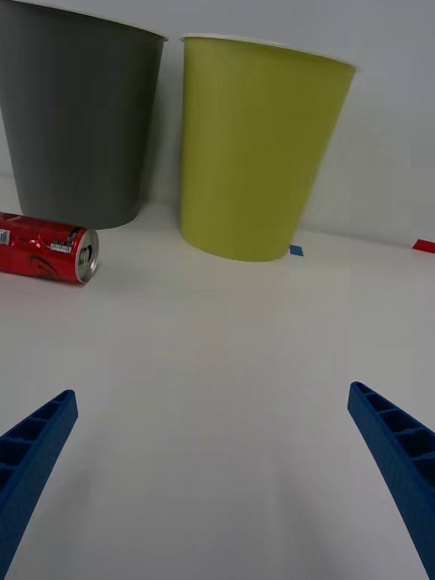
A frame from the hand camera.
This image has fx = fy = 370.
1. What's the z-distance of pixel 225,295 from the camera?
38.3 cm.
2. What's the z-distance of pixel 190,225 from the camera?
47.5 cm.
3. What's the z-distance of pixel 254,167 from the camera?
40.3 cm.
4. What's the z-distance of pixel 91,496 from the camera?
18.2 cm.
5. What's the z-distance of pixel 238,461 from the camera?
21.4 cm.
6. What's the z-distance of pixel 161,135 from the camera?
56.1 cm.
